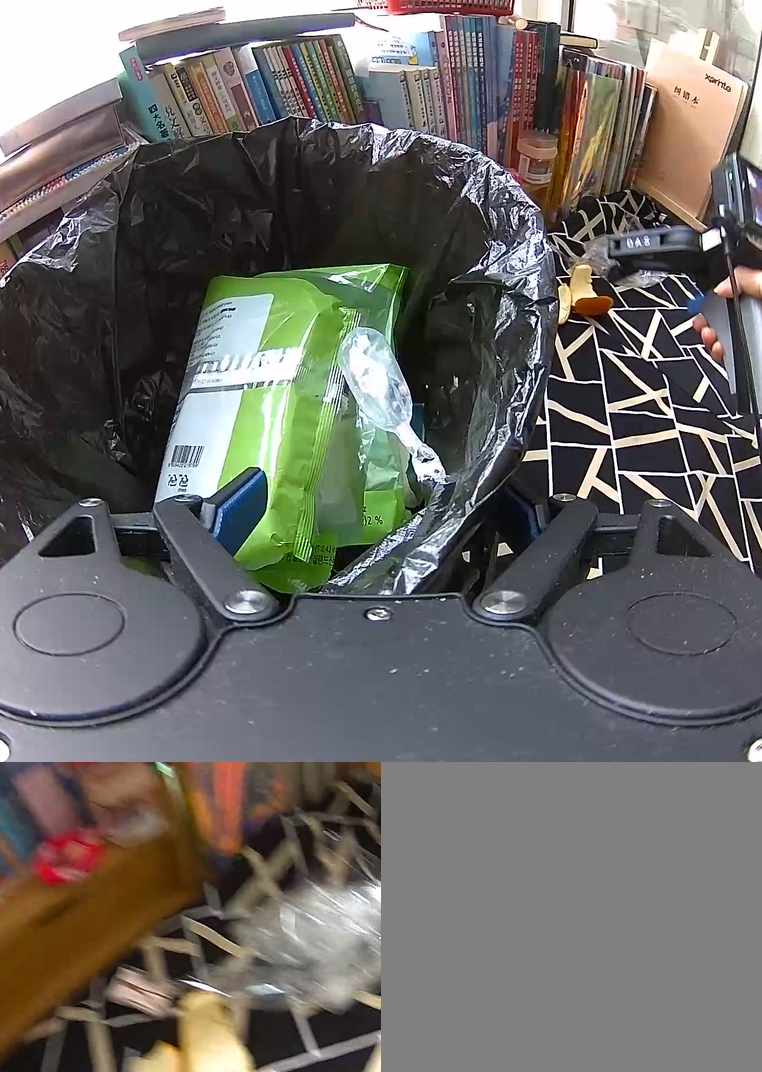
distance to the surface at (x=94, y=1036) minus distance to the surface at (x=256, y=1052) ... 1.5 inches
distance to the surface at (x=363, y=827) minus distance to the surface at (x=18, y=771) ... 3.1 inches
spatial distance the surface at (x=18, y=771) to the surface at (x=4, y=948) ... 5.1 inches
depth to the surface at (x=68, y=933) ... 12.9 inches
